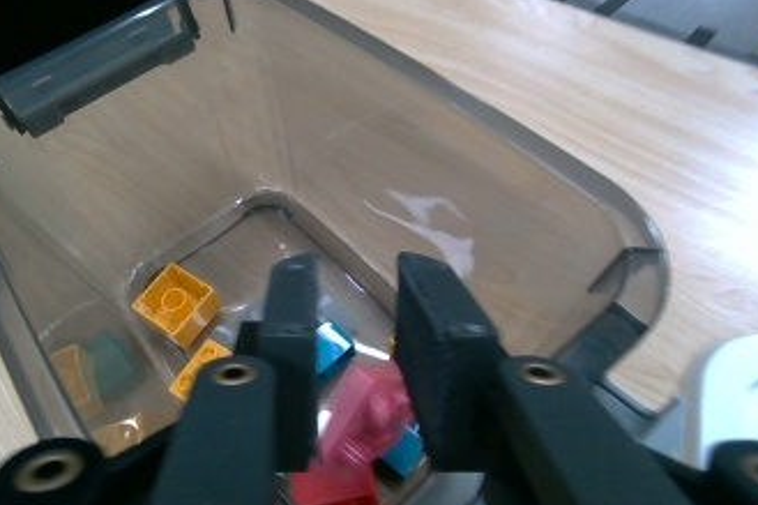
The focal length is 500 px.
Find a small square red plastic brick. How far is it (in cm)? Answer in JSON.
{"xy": [332, 490], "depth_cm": 19.5}
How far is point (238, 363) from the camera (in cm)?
7.2
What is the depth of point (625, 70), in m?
0.35
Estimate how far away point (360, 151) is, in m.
0.24
